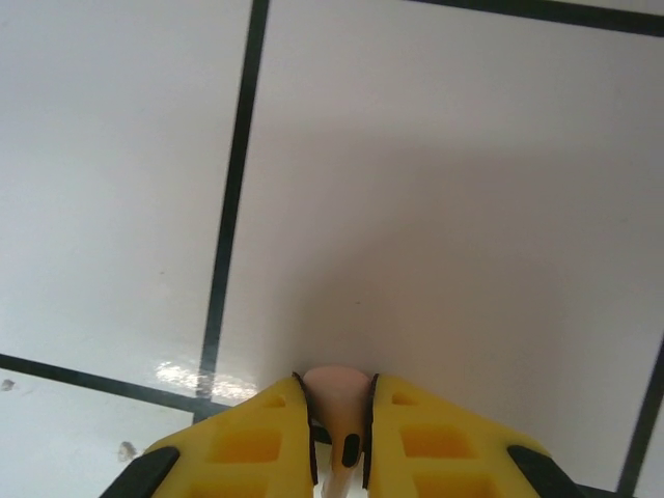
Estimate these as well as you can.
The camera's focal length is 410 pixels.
Q: What distance is the small pale pink plastic earbud located at 333,405 from the camera at, in inches? Tell me briefly.
A: Estimated at 3.6 in.
Q: depth from camera for the surface at 602,159
Use inches. Tell me briefly.
A: 3.3 in or so.
Q: Please tell me the depth of the surface at 36,113 as seen from the camera. Use inches. Answer in a sentence.
A: The camera is 3.7 in from the surface at 36,113.
Q: What distance separates the surface at 477,330 from the camera, in inches? Tell me briefly.
A: Roughly 3.6 in.
Q: Please give distance of the small pale pink plastic earbud located at 333,405 from the surface at 36,113. Use inches. Tell me briefly.
A: ~3.8 in
Q: quick q: the surface at 474,253 under 2 in from the cam? Return a boolean.
A: False
